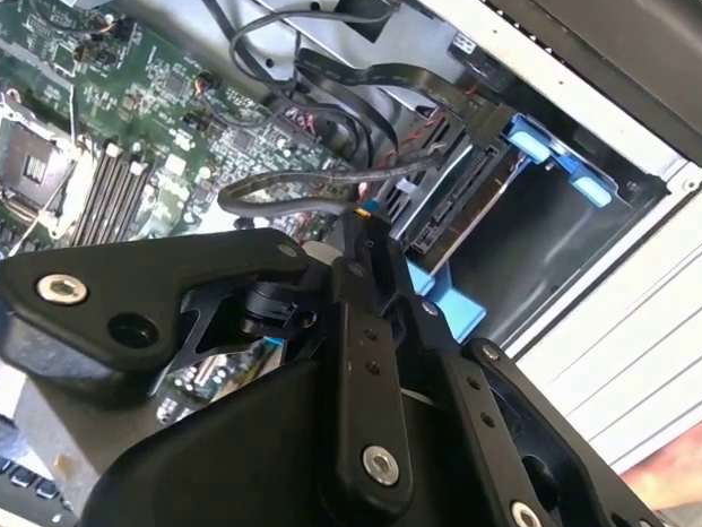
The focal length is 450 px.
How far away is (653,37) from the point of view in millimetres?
141

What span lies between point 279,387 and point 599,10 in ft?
0.49

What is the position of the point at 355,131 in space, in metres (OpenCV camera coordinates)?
(0.003, -0.092, 0.312)

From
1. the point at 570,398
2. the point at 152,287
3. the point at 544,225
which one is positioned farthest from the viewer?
the point at 570,398

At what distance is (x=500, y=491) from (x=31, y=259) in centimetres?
8.3

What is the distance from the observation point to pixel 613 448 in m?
0.42

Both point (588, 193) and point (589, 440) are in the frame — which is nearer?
point (588, 193)

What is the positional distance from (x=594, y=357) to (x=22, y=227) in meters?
0.50

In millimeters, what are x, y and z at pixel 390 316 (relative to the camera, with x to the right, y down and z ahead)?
(11, 15, 128)

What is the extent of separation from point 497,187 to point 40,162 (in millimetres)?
348

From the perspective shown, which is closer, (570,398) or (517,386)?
(517,386)

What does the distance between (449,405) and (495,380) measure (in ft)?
0.08

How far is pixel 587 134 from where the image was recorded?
0.535 feet

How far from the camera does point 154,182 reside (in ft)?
1.13

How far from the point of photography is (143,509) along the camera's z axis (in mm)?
53

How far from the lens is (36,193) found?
0.36 meters

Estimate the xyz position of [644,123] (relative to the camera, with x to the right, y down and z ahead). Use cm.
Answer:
(10.1, -4.8, 15.1)

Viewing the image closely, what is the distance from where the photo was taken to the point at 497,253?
26.6cm

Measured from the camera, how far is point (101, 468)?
0.06 metres

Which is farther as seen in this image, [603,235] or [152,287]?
[603,235]

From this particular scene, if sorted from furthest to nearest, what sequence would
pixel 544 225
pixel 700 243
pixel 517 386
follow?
1. pixel 700 243
2. pixel 544 225
3. pixel 517 386

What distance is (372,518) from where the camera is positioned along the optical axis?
6.1cm

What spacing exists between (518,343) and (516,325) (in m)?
0.01
